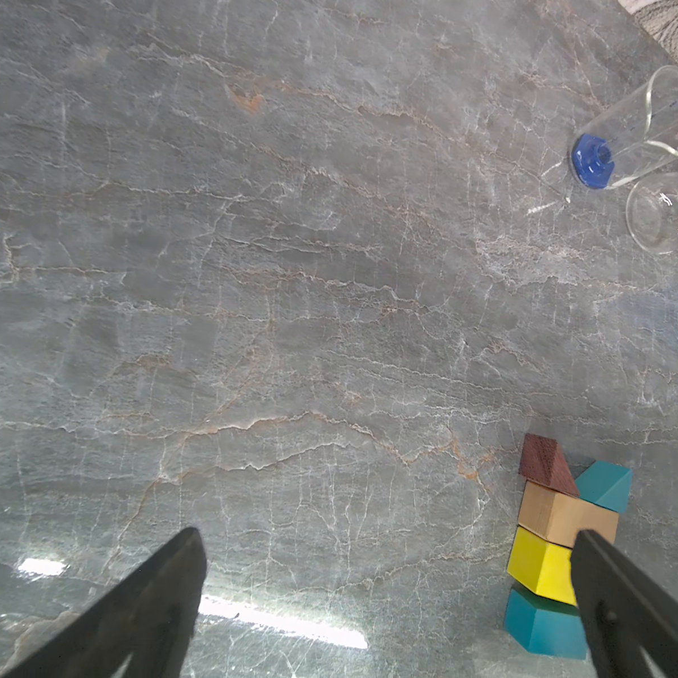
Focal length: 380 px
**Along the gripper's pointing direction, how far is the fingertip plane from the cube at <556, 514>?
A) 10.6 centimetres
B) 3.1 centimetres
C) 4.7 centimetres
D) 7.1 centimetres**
A

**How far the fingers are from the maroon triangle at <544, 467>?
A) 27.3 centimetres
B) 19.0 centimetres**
B

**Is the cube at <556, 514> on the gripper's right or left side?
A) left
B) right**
B

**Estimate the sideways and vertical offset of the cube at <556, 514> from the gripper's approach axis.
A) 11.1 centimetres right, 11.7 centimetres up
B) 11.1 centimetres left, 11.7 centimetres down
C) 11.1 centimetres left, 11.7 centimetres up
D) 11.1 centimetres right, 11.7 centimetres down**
D

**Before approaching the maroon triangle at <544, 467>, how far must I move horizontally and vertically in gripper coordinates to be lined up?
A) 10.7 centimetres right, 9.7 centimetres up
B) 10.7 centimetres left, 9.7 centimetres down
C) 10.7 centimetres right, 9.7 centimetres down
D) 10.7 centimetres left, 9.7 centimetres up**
C

